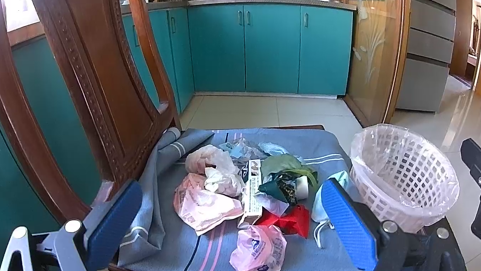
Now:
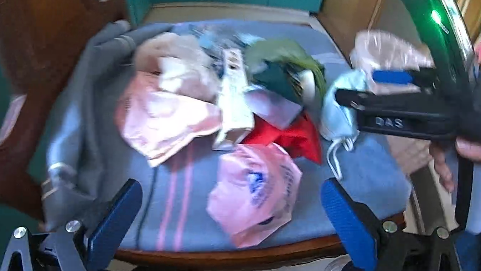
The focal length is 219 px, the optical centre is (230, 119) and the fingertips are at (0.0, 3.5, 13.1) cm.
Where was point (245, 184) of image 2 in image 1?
[251, 246]
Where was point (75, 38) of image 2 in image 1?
[144, 144]
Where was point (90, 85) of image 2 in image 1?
[156, 179]
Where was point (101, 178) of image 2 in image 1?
[163, 238]
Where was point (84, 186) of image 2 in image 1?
[153, 242]
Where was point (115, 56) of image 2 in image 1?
[171, 158]
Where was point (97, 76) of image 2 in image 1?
[159, 172]
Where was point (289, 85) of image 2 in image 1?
[280, 193]
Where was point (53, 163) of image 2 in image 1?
[135, 226]
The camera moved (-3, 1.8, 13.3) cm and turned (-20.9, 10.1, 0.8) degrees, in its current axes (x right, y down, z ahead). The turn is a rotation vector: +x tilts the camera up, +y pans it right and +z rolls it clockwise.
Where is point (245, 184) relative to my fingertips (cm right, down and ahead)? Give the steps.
In image 1: (251, 246)
Lens distortion: too large to triangulate
Estimated depth ≈ 14.8 cm
Right of the camera = (x - centre x) · depth / focal length = (245 - 230) · 14.8 / 219 = 1.0 cm
Down from the camera = (y - centre y) · depth / focal length = (184 - 119) · 14.8 / 219 = 4.4 cm
Offset = (right, down, depth) - fingertips = (1.0, 4.4, 14.8) - (0.0, 3.5, 13.1) = (1.0, 0.9, 1.7) cm
Between the fingers? maybe
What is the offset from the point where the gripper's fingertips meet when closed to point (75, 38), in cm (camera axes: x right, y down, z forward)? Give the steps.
In image 1: (144, 144)
Lens distortion: too large to triangulate
Estimated depth ≈ 21.4 cm
Right of the camera ≈ -19.8 cm
Down from the camera ≈ -10.3 cm
Offset = (right, down, depth) - fingertips = (-19.8, -10.3, 21.4) - (0.0, 3.5, 13.1) = (-19.8, -13.8, 8.3) cm
Between the fingers? no
